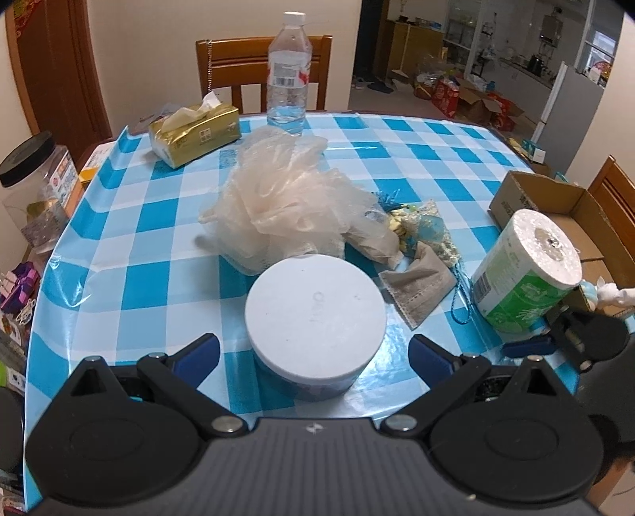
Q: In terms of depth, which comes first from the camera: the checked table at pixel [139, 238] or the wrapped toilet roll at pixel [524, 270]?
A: the wrapped toilet roll
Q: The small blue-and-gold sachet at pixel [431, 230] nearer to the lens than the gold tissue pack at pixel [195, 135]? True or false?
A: true
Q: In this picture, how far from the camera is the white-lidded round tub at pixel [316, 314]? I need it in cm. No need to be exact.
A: 20 cm
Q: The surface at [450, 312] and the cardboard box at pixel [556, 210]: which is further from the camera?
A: the cardboard box at pixel [556, 210]
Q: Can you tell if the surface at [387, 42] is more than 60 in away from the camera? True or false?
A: true
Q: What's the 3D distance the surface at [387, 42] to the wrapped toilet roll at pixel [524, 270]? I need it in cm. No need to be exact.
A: 401 cm
